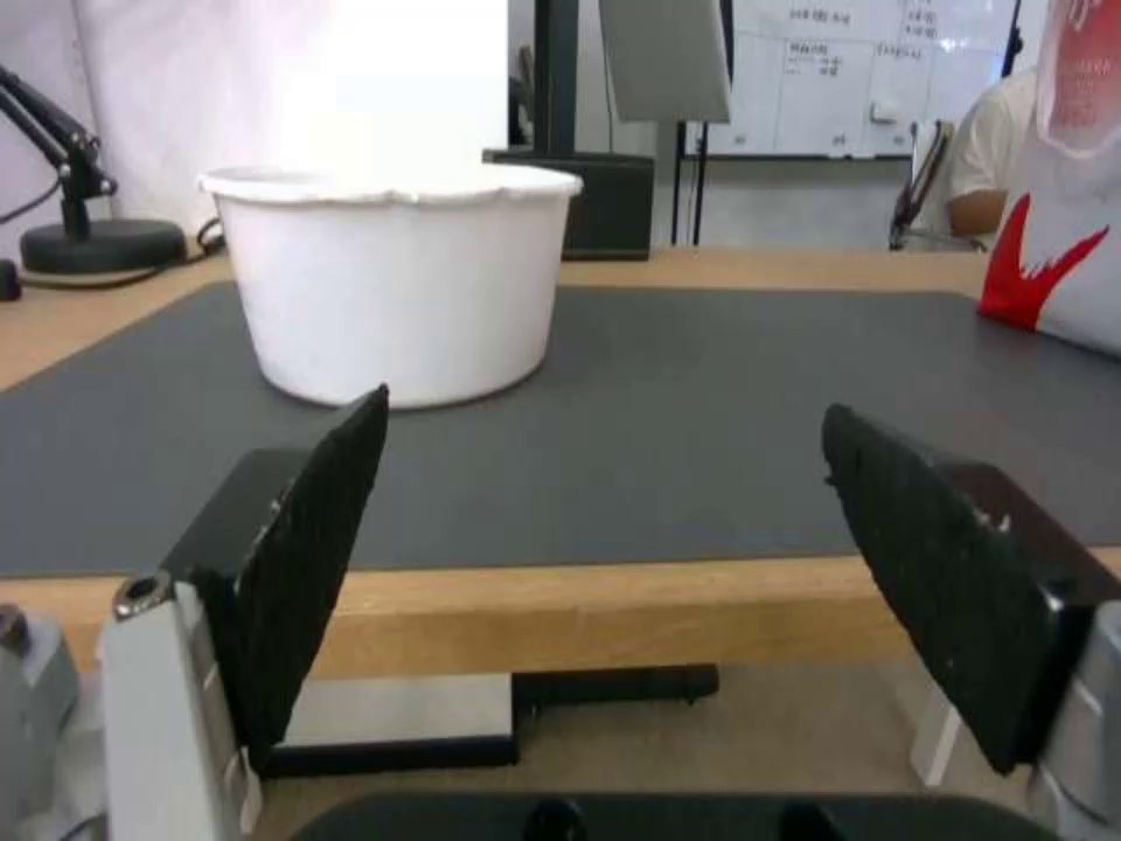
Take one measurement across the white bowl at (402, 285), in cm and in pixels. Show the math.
Actual size ≈ 18.2 cm
Endpoints: (239, 289), (554, 283)
Size in the image = sqrt((554 - 239)^2 + (289 - 283)^2) = 315 px
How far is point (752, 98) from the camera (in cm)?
272.6
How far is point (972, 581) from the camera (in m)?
0.084
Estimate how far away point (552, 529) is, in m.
0.246
